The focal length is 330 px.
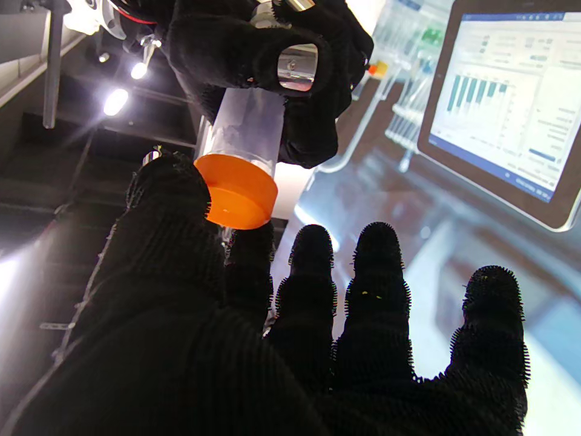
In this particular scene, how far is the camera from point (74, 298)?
2789mm

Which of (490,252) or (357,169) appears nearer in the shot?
(490,252)

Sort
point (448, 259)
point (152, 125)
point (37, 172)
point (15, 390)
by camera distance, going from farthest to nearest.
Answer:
point (152, 125)
point (37, 172)
point (15, 390)
point (448, 259)

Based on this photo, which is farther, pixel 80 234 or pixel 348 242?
pixel 80 234

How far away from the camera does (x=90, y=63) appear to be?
4.255 m

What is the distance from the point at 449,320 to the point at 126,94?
4.728 meters

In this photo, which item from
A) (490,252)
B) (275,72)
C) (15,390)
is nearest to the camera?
(275,72)

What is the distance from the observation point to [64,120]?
4286 mm

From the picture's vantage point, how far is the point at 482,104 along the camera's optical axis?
0.688 metres

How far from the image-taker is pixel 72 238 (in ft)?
10.769

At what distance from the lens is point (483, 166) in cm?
66.5

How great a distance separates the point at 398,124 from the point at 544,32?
346 millimetres

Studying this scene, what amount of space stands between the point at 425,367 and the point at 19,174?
4680 mm

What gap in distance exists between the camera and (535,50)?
608mm

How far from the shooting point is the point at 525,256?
0.572 meters

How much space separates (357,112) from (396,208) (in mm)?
347

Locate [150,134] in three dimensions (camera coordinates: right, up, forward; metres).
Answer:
(-1.903, 1.129, 4.478)

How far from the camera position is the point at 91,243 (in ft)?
10.900

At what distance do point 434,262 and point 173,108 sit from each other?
4501 millimetres

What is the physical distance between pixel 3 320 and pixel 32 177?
2061 millimetres

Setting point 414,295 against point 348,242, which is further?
point 348,242

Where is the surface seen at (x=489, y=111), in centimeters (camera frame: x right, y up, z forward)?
(40.6, 21.7, 67.2)

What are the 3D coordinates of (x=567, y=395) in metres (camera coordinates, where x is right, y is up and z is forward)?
(0.413, -0.265, 0.486)
